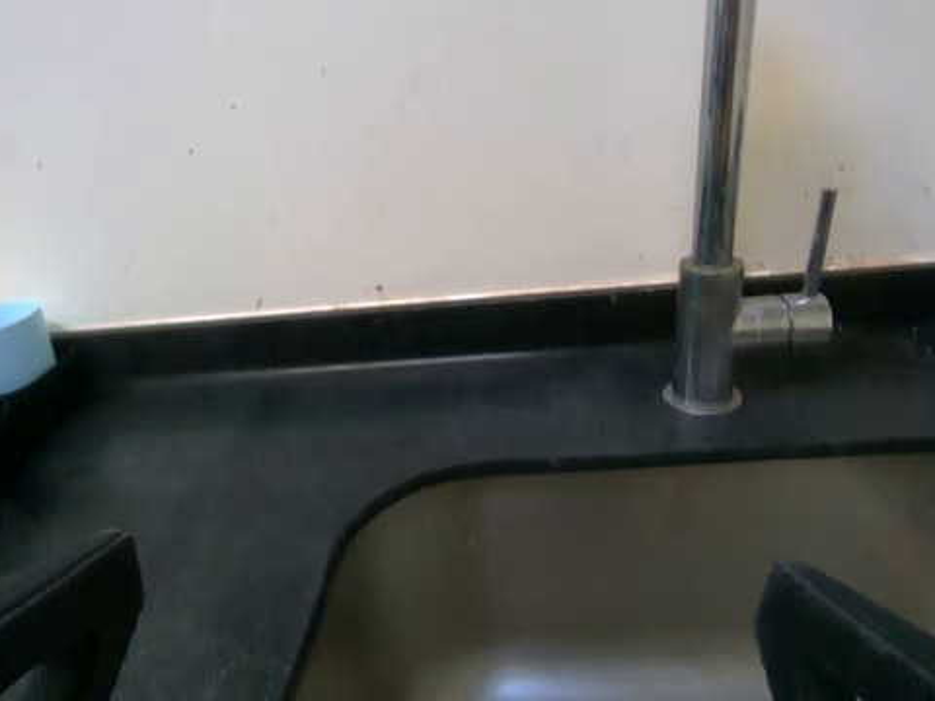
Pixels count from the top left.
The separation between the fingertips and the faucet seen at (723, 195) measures 13.3 inches.
